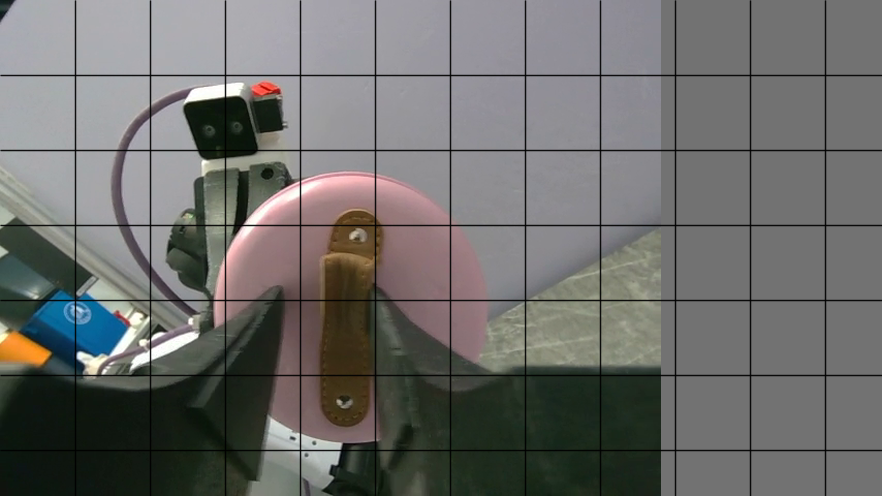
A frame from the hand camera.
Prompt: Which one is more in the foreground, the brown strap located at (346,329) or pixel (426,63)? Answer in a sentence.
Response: In the depth comparison of the brown strap located at (346,329) and pixel (426,63), the closer one is the brown strap located at (346,329).

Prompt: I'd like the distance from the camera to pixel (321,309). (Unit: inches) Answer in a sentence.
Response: The camera is separated from pixel (321,309) by 5.6 inches.

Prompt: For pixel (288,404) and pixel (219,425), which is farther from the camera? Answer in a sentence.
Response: When pixel (288,404) and pixel (219,425) are compared by camera distance, the farther is pixel (288,404).

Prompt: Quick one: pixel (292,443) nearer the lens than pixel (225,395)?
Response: no

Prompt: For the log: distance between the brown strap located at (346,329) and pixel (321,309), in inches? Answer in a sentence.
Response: The brown strap located at (346,329) and pixel (321,309) sit about 0.4 inches from each other.

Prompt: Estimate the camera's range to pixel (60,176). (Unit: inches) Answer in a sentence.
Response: From the lens, pixel (60,176) is about 27.0 inches away.

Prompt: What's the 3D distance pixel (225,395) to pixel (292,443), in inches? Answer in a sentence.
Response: Taking depth into account, pixel (225,395) and pixel (292,443) are 19.7 inches apart.

